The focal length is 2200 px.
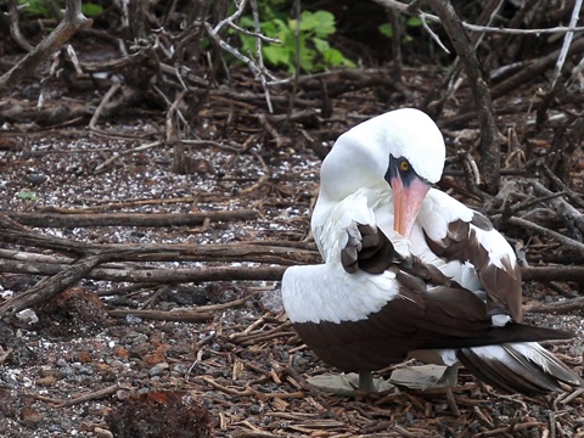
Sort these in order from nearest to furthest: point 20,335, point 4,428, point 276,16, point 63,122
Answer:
point 4,428, point 20,335, point 63,122, point 276,16

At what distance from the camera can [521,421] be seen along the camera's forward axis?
6970 millimetres

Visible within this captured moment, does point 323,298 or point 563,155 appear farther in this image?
point 563,155

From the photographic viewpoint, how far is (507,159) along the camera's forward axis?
1066cm

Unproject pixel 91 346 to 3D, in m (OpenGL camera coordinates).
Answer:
(-0.71, -0.45, -7.84)

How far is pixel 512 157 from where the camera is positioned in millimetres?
10661

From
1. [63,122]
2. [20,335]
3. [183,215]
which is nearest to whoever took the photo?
[20,335]

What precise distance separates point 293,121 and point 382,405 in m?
5.52

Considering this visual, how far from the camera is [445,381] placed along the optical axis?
739cm

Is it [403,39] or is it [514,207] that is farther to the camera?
[403,39]

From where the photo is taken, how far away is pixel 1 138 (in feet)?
39.6

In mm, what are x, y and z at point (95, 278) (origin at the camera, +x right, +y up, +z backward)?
(-758, -228, -8487)

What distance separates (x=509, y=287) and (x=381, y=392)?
0.74m

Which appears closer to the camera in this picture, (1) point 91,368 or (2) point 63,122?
(1) point 91,368

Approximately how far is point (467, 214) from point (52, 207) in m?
3.38

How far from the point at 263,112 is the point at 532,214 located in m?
3.57

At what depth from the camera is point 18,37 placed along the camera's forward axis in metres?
10.4

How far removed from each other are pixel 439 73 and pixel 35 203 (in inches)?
209

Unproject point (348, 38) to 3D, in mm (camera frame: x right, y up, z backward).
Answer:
(421, 1346, -16374)

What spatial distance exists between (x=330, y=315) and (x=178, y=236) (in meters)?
3.03

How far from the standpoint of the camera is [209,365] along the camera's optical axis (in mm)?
7731

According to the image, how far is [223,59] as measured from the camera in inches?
503

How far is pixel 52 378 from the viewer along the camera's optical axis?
23.9ft
